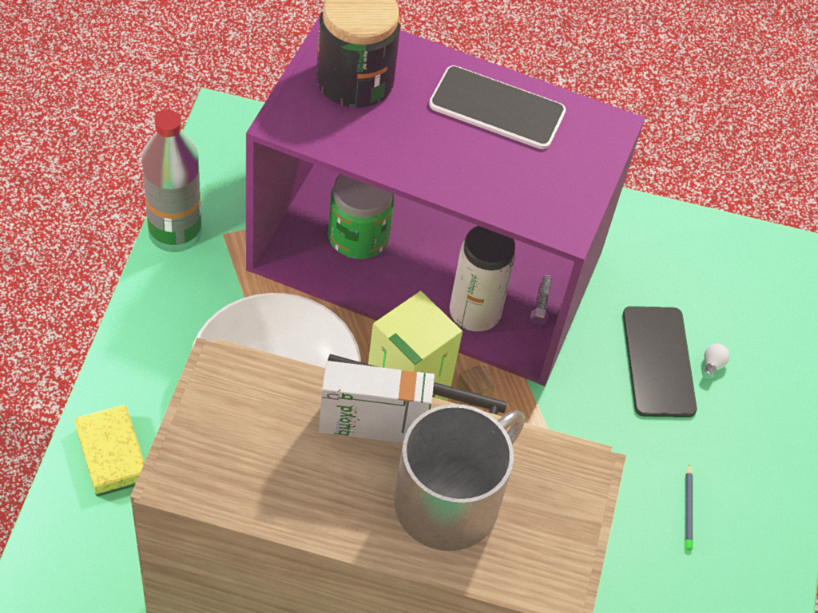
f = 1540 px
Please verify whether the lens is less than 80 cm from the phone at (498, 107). No.
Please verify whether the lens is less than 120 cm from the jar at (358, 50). No.
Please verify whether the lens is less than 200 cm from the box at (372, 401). Yes.
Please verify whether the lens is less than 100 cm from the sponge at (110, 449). No.
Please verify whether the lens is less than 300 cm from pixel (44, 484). Yes.
